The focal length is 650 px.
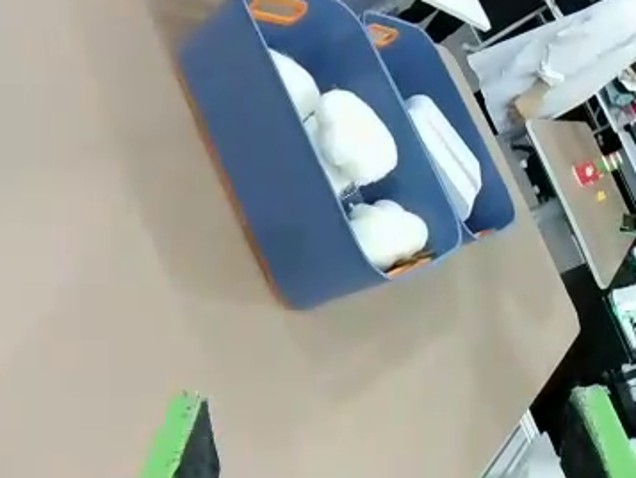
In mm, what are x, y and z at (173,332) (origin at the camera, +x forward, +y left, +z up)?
(427, 98, -63)

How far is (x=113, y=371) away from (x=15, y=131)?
165 millimetres

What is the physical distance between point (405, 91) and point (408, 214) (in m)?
0.281

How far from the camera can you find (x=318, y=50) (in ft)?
2.188

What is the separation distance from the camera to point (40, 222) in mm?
378

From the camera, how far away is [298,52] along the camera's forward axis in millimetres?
671

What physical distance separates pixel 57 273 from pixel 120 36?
0.220 m

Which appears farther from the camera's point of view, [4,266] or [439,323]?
[439,323]

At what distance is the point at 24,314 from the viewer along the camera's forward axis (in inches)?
13.62

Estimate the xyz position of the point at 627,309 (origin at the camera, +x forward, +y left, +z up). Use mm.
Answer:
(1976, -1029, -239)

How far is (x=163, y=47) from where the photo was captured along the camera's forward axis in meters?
0.534

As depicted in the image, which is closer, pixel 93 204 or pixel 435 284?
pixel 93 204

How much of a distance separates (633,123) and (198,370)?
445.7cm

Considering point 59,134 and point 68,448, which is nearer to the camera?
point 68,448

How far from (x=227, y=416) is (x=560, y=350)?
28.24 inches

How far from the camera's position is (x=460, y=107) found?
80.2 cm

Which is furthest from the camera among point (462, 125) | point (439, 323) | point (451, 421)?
point (462, 125)

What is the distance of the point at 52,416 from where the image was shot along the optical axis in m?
0.334

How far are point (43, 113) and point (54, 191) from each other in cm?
5.9

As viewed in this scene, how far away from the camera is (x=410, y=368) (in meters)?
0.630

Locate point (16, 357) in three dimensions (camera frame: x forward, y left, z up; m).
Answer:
(0.332, 0.170, -0.065)

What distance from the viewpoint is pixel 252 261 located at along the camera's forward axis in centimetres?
51.5

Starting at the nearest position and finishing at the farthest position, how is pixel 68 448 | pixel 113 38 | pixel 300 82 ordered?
1. pixel 68 448
2. pixel 113 38
3. pixel 300 82
